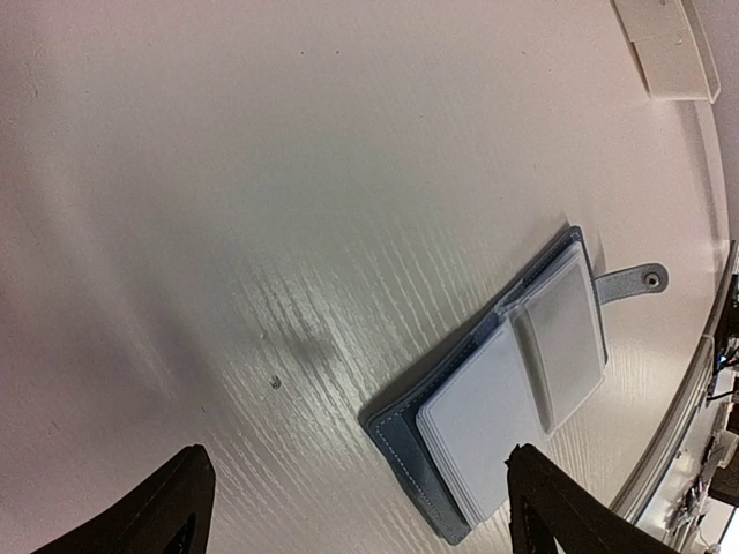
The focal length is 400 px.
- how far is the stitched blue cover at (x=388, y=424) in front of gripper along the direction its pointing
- 4 centimetres
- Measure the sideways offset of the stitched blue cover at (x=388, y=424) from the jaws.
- right: 1 centimetre
